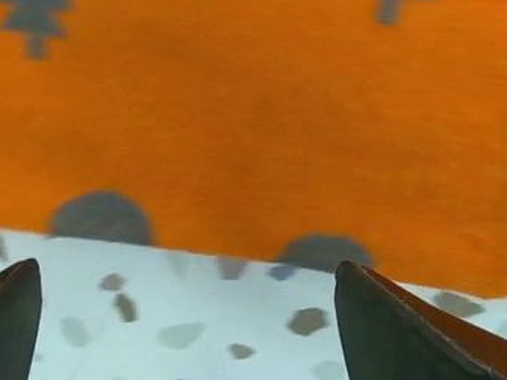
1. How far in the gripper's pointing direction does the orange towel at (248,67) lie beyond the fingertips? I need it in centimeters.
8.1 centimeters
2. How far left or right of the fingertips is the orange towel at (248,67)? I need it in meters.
0.020 meters right
